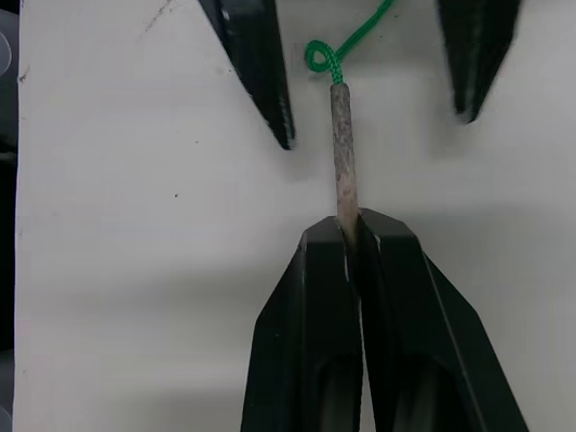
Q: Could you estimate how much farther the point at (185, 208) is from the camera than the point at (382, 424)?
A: Something like 4.7 centimetres.
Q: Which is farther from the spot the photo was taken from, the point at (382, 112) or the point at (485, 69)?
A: That's the point at (382, 112).
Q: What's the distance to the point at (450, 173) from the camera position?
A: I'd say 10.9 centimetres.
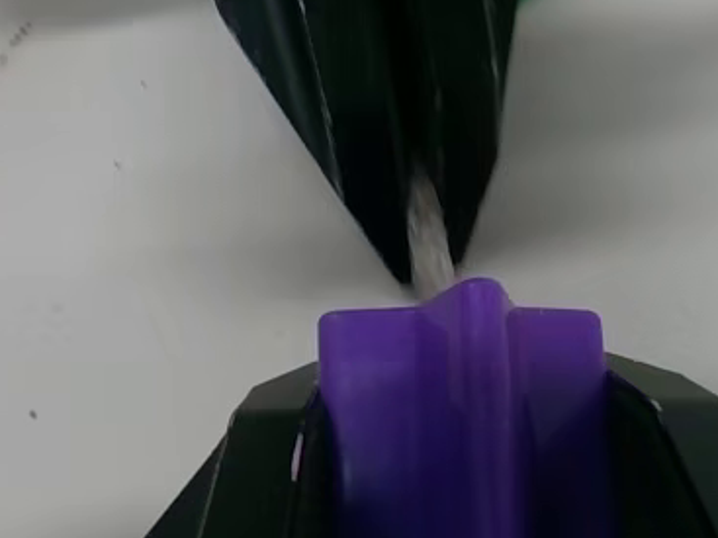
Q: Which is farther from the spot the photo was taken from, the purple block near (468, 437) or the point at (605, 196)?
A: That's the point at (605, 196).
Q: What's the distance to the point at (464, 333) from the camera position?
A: I'd say 7.8 centimetres.
